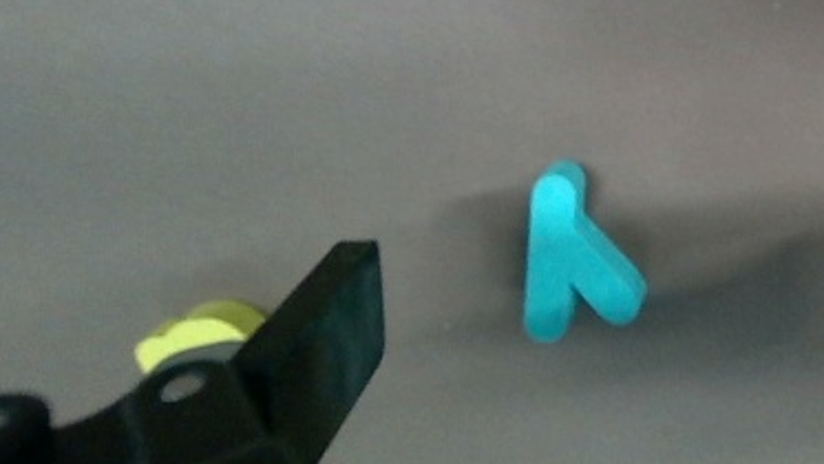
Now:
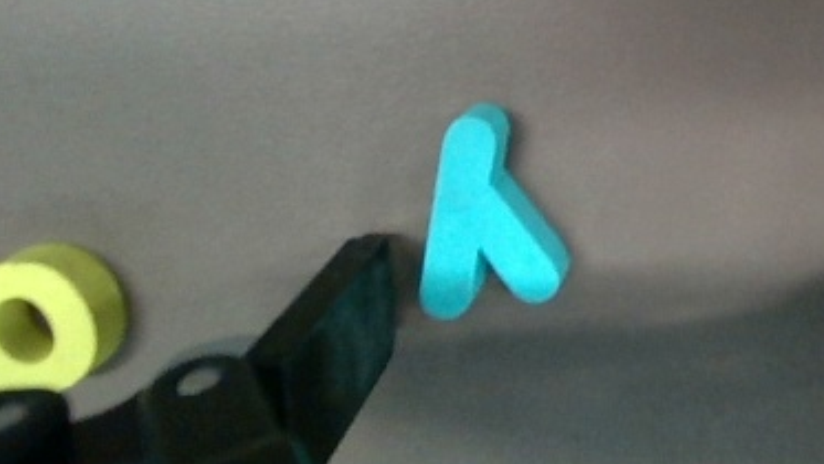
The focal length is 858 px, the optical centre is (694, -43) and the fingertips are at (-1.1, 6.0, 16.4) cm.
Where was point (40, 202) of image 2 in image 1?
[206, 258]
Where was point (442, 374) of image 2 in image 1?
[551, 388]
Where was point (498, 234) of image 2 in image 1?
[584, 269]
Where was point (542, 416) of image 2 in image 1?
[635, 416]
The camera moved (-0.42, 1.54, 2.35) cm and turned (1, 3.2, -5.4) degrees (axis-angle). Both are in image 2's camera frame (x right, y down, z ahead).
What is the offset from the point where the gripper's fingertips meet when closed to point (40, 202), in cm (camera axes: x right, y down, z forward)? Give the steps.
In image 1: (206, 258)
Lens distortion: small
Without the rotation = (206, 258) rotated by (-1, -3.2, 5.4) degrees = (109, 234)
Disparity in x = 109 - 40 = 69 px
Pixels from centre = 109 - 694 = -585 px
Depth = (focal length * move right - pixels from centre * move ahead) / disparity = (858 * (-0.42) - (-585) * 2.35) / 69 = (-360.36 - (-1374.75)) / 69 = 1014.39 / 69 = 14.7 cm
Right of the camera ~ -11.4 cm
Down from the camera ~ 4.2 cm
Offset = (right, down, depth) - fingertips = (-11.4, 4.2, 14.7) - (-1.1, 6.0, 16.4) = (-10.3, -1.8, -1.7) cm
Between the fingers? no
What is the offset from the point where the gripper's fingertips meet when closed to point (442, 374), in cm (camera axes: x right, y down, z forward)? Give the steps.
In image 1: (551, 388)
Lens distortion: small
Without the rotation = (551, 388) rotated by (-1, -3.2, 5.4) degrees = (458, 394)
Disparity in y = 394 - 374 = 20 px
Pixels from centre = 394 - (-43) = 437 px
Depth = (focal length * move down - pixels from centre * move ahead) / disparity = (858 * 1.54 - 437 * 2.35) / 20 = (1321.32 - 1026.95) / 20 = 294.37 / 20 = 14.7 cm
Right of the camera = (x - centre x) * depth / focal length = (442 - 694) * 14.7 / 858 = -4.3 cm
Down from the camera = (y - centre y) * depth / focal length = (374 - (-43)) * 14.7 / 858 = 7.1 cm
Offset = (right, down, depth) - fingertips = (-4.3, 7.1, 14.7) - (-1.1, 6.0, 16.4) = (-3.2, 1.1, -1.7) cm
Between the fingers? maybe
